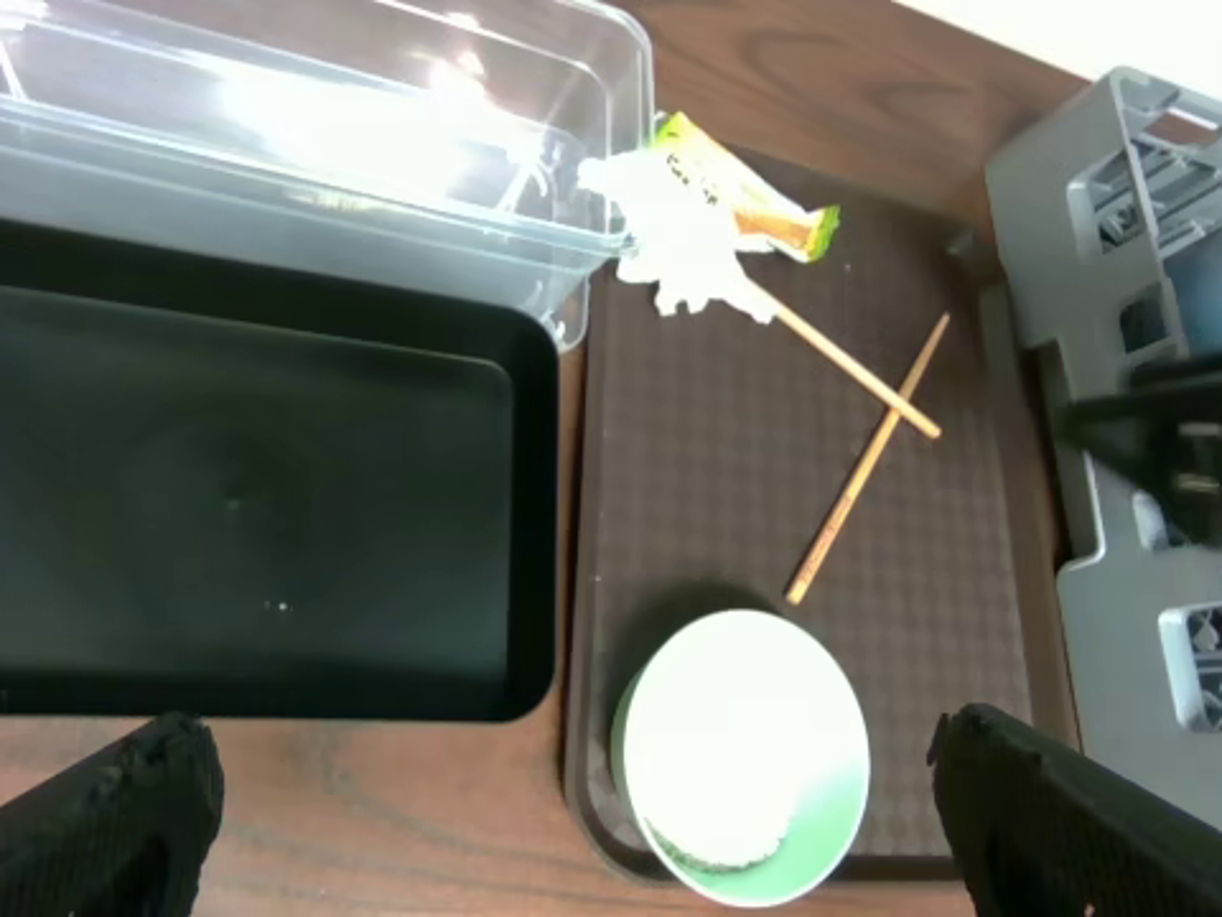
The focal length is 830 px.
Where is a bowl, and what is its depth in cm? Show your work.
Pixel: (737, 734)
Edges: (634, 815), (858, 703)
Size in the image = √((858 − 634)² + (815 − 703)²) = 250 px
Physical size ≈ 11.2 cm
Depth = focal length × physical size / size in the image = 830 × 11.2 / 250 = 37.2 cm
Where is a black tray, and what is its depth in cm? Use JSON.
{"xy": [171, 495], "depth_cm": 34.9}
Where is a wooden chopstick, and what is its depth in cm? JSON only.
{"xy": [925, 357], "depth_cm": 52.4}
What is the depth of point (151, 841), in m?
0.082
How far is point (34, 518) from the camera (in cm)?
32.9
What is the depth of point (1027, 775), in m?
0.078
